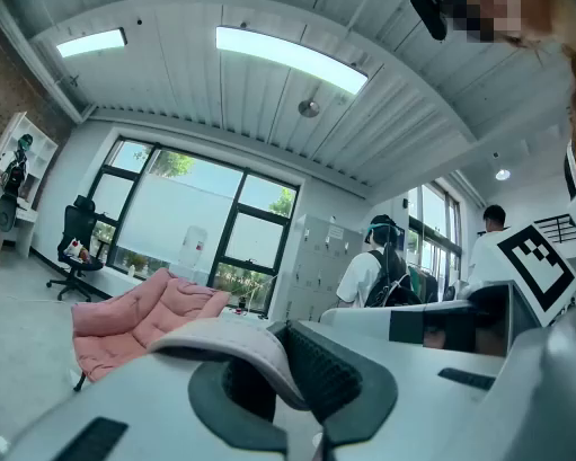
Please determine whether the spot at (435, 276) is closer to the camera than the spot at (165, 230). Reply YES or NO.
NO

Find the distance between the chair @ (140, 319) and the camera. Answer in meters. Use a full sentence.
The camera sees the chair @ (140, 319) at a depth of 0.82 m.

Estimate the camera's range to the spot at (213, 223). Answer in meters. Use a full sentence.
The range from the camera to the spot at (213, 223) is 2.56 m.

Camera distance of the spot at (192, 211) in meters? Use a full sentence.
The camera sees the spot at (192, 211) at a depth of 2.50 m.

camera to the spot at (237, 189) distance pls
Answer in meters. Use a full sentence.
The spot at (237, 189) has a depth from the camera of 2.71 m.

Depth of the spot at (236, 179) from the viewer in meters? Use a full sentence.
The spot at (236, 179) has a depth from the camera of 2.79 m.

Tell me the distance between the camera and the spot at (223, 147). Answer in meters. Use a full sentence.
The camera is separated from the spot at (223, 147) by 2.46 m.

